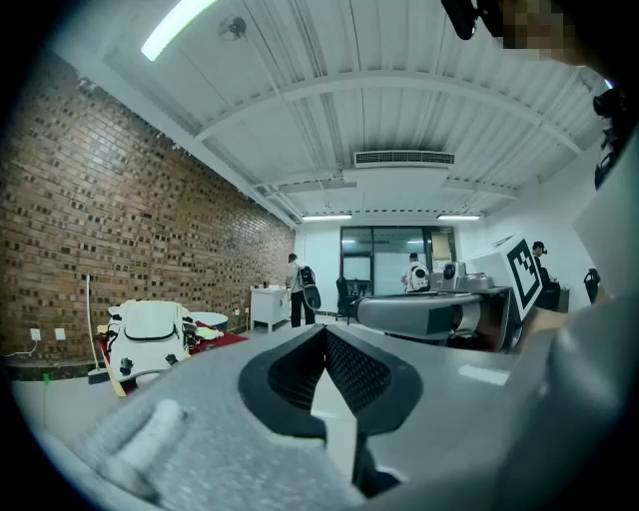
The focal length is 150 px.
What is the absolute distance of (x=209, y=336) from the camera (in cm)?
54.9

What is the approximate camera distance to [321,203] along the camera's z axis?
359.5 cm

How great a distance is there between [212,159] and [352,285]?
4.006 metres

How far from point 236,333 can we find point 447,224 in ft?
19.028

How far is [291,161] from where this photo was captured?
7.057ft

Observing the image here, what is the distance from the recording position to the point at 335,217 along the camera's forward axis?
129.26 inches

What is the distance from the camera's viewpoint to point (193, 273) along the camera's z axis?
4.923 feet

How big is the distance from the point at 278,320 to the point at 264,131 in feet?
9.994

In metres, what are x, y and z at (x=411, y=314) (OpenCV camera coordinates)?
(0.064, 0.045, 0.094)

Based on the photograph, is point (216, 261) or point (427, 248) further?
point (427, 248)

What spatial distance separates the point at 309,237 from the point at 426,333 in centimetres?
436.9

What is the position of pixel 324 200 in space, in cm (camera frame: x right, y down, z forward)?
(7.0, -119.8, 334.1)

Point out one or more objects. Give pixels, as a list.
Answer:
- backpack (149, 334)

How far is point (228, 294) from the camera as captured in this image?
204.0cm

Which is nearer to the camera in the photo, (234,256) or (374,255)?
(234,256)

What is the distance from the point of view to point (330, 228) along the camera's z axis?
4355mm

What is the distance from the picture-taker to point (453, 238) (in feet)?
11.817

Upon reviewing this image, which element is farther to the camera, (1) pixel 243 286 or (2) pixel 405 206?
(2) pixel 405 206
